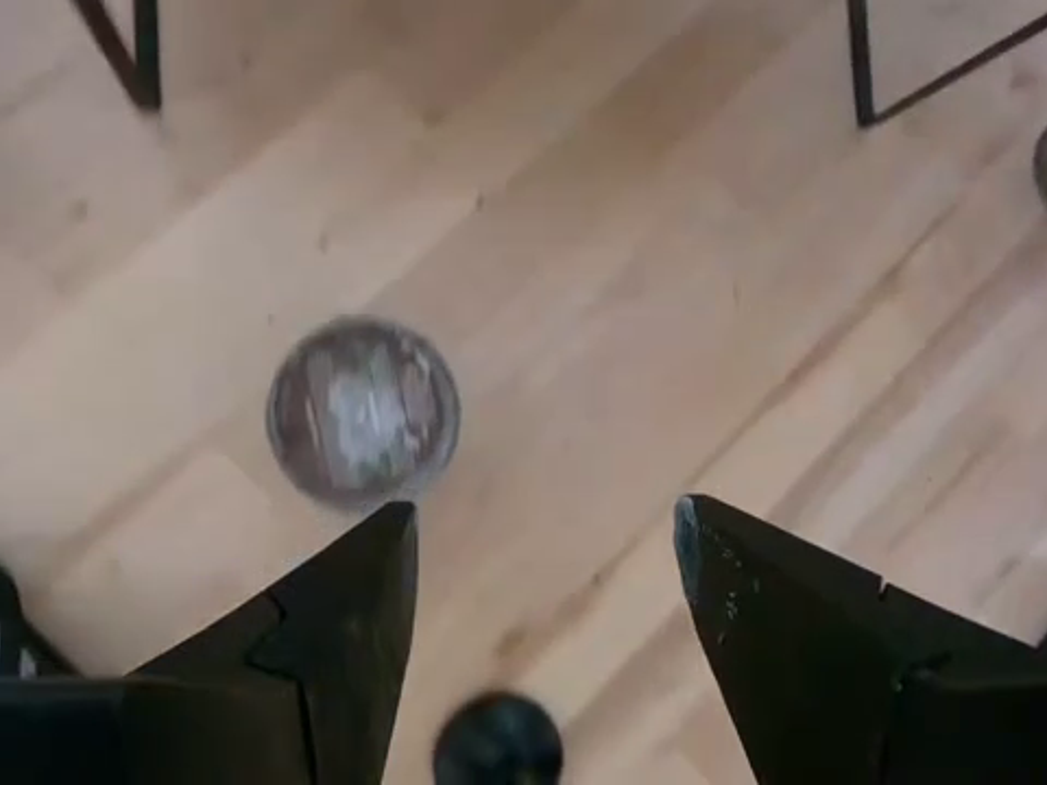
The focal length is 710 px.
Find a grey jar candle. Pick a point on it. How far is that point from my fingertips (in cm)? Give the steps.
Where the fingertips would meet: at (542, 523), depth ≈ 11.0 cm
Grey jar candle: at (365, 411), depth ≈ 27.9 cm
Forward = object depth - fingertip depth = 27.9 - 11.0 = 16.9 cm
Right of the fingertips ≈ -5.4 cm
Down from the fingertips ≈ -1.5 cm
Distance = sqrt(forward^2 + right^2 + down^2) = sqrt(16.9^2 + (-5.4)^2 + (-1.5)^2) = 17.8 cm
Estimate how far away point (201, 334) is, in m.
0.35
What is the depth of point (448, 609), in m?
0.37
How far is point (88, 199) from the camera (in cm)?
34.3
